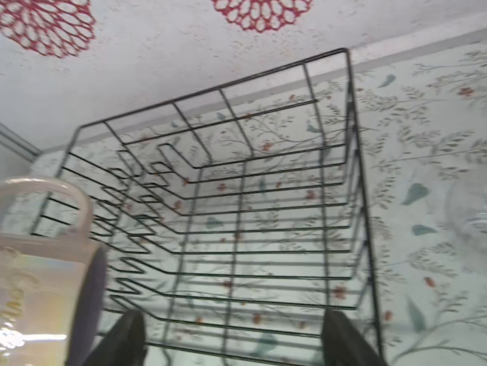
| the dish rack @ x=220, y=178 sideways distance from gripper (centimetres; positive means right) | -1.7 |
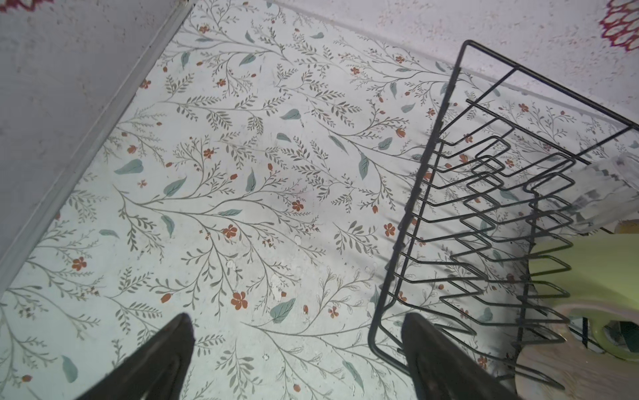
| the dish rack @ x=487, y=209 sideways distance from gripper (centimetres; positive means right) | 28.0 |
